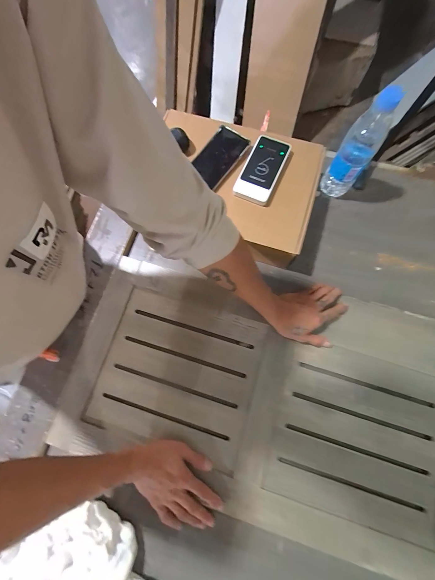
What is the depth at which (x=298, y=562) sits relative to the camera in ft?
1.269

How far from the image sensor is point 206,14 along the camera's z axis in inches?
39.32

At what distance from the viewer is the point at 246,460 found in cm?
42.1

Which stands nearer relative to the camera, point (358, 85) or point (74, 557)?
point (74, 557)

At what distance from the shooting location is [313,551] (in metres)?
0.390

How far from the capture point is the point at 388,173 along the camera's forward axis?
0.570 meters

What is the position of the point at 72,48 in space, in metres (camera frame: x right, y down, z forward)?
(-0.080, -0.132, 0.129)

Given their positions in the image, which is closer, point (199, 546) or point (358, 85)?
point (199, 546)

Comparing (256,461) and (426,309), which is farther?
(426,309)

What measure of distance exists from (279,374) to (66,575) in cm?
47.0

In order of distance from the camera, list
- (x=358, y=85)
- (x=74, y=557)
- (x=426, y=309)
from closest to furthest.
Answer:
(x=74, y=557)
(x=426, y=309)
(x=358, y=85)

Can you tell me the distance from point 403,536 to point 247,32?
1.687 meters

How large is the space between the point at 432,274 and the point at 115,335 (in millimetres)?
695

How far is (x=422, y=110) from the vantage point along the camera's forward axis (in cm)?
125.0

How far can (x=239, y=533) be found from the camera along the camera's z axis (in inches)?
15.97

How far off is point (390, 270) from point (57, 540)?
2.597 feet

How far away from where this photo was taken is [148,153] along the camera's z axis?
18.9 centimetres

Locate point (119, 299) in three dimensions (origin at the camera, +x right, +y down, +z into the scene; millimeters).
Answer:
(-211, 22, 496)

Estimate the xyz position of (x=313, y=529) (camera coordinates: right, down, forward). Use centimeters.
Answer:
(16.2, 40.6, 39.1)

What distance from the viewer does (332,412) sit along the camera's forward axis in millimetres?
445

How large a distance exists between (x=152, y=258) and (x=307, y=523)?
0.572m

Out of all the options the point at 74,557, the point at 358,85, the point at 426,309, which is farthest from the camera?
the point at 358,85

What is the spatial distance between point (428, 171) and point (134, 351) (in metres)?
0.795
